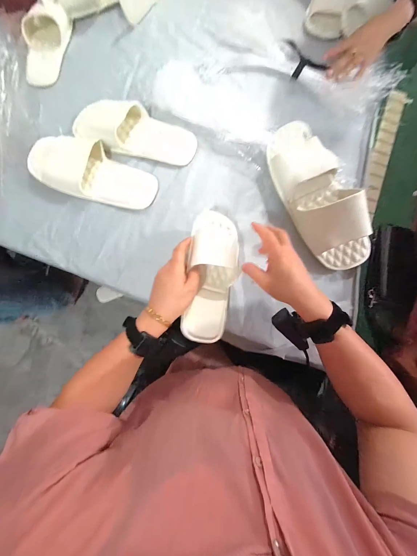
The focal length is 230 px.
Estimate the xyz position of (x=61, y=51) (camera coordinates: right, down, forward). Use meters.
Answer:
(-0.355, -0.546, 0.551)

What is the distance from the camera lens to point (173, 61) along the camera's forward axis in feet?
1.576

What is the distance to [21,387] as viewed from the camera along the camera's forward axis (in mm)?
1065

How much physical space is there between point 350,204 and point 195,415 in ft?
1.383

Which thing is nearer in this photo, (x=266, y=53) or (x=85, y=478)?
(x=85, y=478)

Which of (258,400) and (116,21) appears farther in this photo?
(116,21)

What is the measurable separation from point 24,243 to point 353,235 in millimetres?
644

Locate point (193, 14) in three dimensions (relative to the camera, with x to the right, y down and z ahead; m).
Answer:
(-0.038, -0.660, 0.572)

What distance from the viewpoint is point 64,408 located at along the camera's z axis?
325mm

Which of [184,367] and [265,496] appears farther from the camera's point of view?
[184,367]

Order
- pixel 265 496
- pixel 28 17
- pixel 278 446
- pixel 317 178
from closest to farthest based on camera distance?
pixel 265 496 → pixel 278 446 → pixel 317 178 → pixel 28 17

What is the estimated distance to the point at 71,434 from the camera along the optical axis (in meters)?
0.297

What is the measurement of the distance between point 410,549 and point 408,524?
2.1 cm

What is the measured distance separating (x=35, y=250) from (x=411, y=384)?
74.0 centimetres

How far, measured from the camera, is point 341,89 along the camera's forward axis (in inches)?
21.16

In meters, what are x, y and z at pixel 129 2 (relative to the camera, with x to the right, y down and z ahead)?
(-0.186, -0.651, 0.539)

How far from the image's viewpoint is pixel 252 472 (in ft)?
0.782

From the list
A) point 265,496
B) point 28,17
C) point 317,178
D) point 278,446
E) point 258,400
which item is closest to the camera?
point 265,496

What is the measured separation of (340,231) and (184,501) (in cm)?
44.4

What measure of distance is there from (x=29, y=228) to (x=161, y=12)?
629mm

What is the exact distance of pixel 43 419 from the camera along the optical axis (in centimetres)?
31.2

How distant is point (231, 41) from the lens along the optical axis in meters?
0.559

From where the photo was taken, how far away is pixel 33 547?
0.165 meters
